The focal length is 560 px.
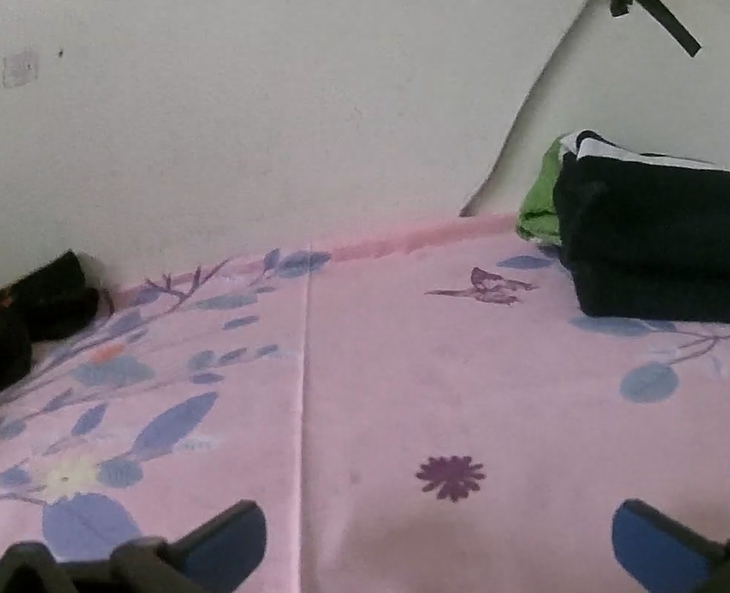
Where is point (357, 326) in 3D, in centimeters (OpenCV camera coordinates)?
(-0.5, 1.7, 32.6)

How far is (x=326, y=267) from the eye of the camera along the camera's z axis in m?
0.424

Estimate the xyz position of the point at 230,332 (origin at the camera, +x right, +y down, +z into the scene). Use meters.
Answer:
(-0.085, 0.021, 0.342)

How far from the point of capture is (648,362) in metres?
0.249

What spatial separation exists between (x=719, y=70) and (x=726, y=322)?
1.068ft

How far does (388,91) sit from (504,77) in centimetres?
9.7

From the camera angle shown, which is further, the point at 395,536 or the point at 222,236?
the point at 222,236

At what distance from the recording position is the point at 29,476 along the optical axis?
22.5 cm

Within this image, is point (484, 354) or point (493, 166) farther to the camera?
point (493, 166)

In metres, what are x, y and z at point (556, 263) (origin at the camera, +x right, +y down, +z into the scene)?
(0.140, -0.026, 0.394)

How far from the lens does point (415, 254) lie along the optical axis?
0.432 m

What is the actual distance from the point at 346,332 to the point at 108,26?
0.308 m

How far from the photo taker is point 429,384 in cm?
25.8

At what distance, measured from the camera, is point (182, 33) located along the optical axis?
14.90 inches

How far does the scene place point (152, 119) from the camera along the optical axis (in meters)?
0.400

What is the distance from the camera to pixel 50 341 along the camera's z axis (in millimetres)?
382

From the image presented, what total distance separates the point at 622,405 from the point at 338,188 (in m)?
0.295

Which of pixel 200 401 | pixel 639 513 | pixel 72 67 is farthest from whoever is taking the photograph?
pixel 72 67

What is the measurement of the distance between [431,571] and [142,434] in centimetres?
15.9

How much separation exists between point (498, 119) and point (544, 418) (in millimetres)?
300

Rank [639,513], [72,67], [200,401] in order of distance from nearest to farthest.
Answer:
[639,513], [200,401], [72,67]

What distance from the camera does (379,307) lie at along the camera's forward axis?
0.348 meters
